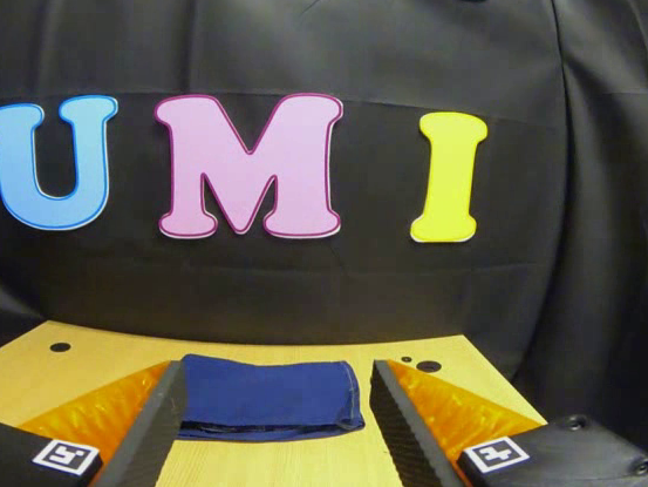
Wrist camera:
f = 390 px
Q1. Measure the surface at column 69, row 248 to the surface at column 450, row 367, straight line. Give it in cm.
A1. Roughly 88.1 cm in a straight line.

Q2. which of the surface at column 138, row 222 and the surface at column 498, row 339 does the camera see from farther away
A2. The surface at column 498, row 339 is farther.

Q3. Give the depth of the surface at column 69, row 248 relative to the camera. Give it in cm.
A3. Roughly 67.5 cm.

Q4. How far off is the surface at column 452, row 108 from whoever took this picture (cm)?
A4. 74.0 cm or so.

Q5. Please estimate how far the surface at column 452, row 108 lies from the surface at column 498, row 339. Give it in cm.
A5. About 67.6 cm.

